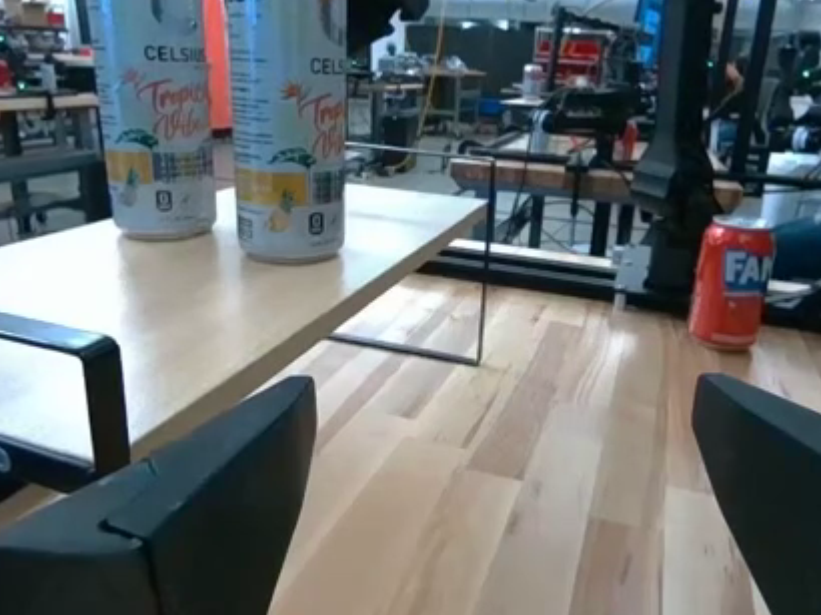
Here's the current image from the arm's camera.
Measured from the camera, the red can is sixty-one centimetres away.
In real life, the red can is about thirteen centimetres long.
